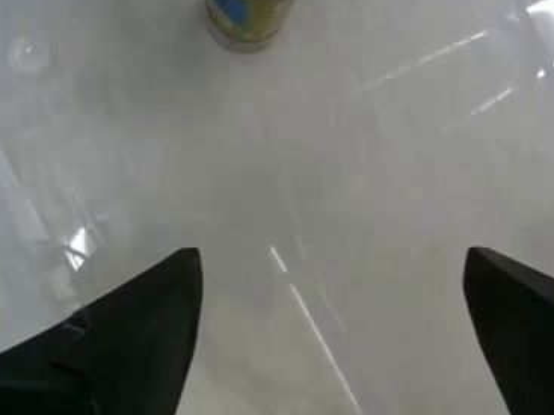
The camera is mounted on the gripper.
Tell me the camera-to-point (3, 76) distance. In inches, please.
~9.8 inches
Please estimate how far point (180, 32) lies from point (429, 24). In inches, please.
~6.1 inches
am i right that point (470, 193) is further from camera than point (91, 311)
yes
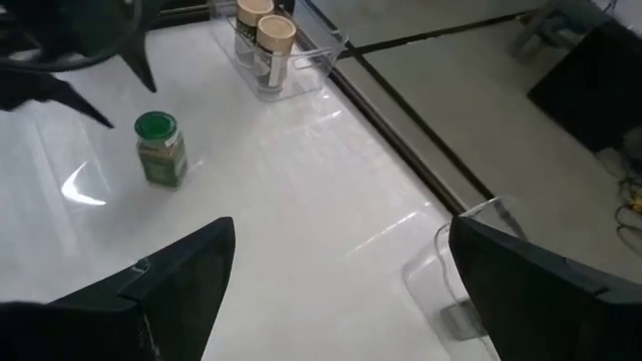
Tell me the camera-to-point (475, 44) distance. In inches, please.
~110.0 inches
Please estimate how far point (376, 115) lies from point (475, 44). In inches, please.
~107.5 inches
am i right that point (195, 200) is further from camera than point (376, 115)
no
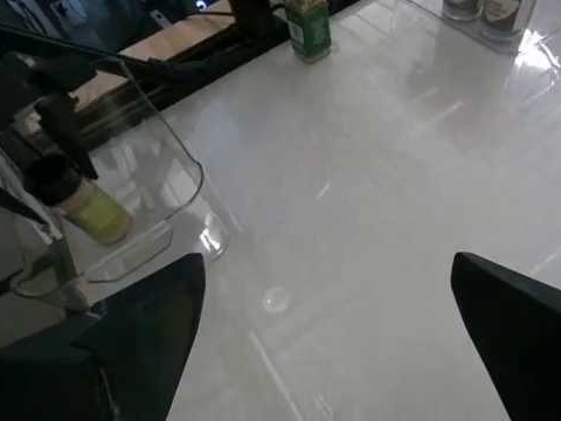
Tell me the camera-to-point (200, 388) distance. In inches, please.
~13.1 inches
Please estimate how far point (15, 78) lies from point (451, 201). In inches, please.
~15.2 inches
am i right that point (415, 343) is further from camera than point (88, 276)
no
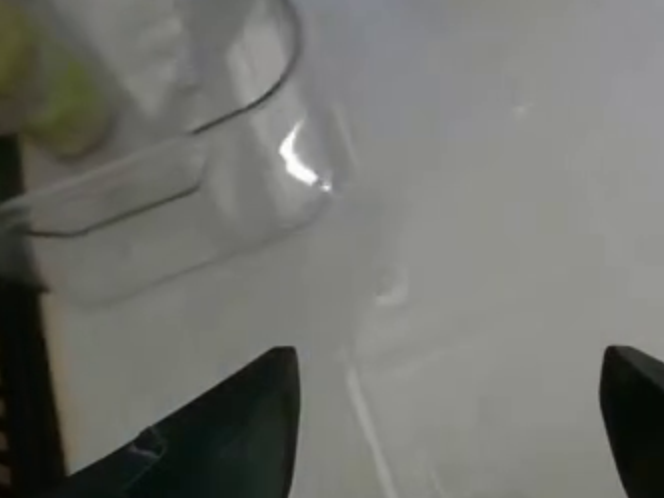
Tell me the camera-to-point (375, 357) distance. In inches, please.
~11.4 inches
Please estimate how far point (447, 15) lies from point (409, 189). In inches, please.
~4.3 inches
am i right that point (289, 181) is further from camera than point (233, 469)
yes
